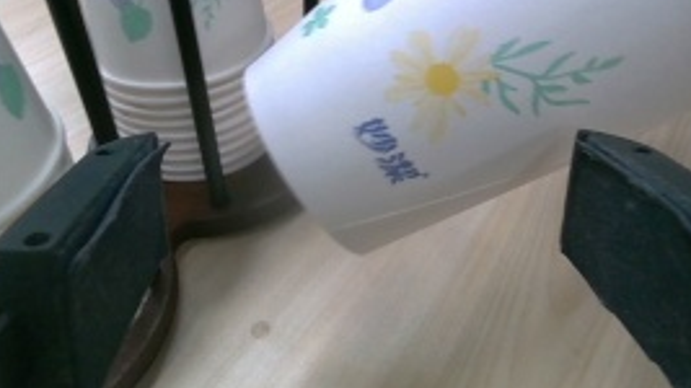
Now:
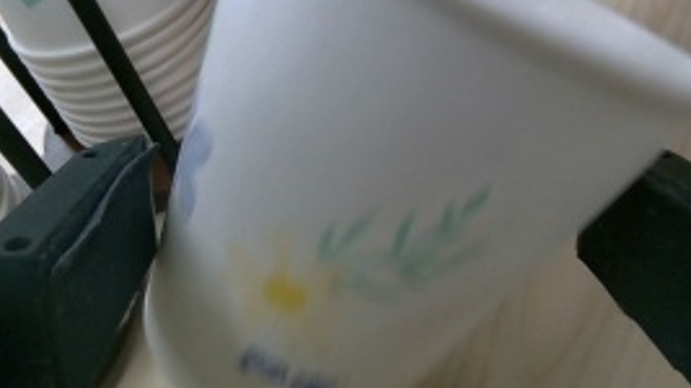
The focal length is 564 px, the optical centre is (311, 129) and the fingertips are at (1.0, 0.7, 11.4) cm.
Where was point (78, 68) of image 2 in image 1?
[155, 100]
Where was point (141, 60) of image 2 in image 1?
[210, 103]
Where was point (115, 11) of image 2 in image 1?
[202, 59]
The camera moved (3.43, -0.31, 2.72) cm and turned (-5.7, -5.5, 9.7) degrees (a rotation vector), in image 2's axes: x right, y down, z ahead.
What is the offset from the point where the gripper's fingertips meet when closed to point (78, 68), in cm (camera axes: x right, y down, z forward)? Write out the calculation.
Same point in image 1: (155, 100)
Lens distortion: small
With the camera's turn undone = (155, 100) rotated by (5.7, 5.5, -9.7) degrees = (203, 67)
Shift in x = 203 − 78 = 125 px
Pixels from centre = 203 − 311 = -108 px
Depth = (focal length × move right − pixels from centre × move ahead) ÷ shift = (564 × 3.43 − (-108) × 2.72) ÷ 125 = (1934.52 − (-293.76)) ÷ 125 = 2228.28 ÷ 125 = 17.8 cm
Right of the camera = (x − centre x) × depth ÷ focal length = (78 − 311) × 17.8 ÷ 564 = -7.4 cm
Down from the camera = (y − centre y) × depth ÷ focal length = (68 − 129) × 17.8 ÷ 564 = -1.9 cm
From the fingertips = (right, down, depth) − fingertips = (-7.4, -1.9, 17.8) − (1.0, 0.7, 11.4) = (-8.4, -2.6, 6.4) cm
Would the fingertips close on that exact spot? no
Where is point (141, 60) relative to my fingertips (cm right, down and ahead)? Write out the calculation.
Same point in image 1: (210, 103)
Lens distortion: small
With the camera's turn undone = (210, 103) rotated by (5.7, 5.5, -9.7) degrees = (257, 60)
Shift in x = 257 − 141 = 116 px
Pixels from centre = 257 − 311 = -54 px
Depth = (focal length × move right − pixels from centre × move ahead) ÷ shift = (564 × 3.43 − (-54) × 2.72) ÷ 116 = (1934.52 − (-146.88)) ÷ 116 = 2081.4 ÷ 116 = 17.9 cm
Right of the camera = (x − centre x) × depth ÷ focal length = (141 − 311) × 17.9 ÷ 564 = -5.4 cm
Down from the camera = (y − centre y) × depth ÷ focal length = (60 − 129) × 17.9 ÷ 564 = -2.2 cm
From the fingertips = (right, down, depth) − fingertips = (-5.4, -2.2, 17.9) − (1.0, 0.7, 11.4) = (-6.4, -2.9, 6.5) cm
Would the fingertips close on that exact spot? no
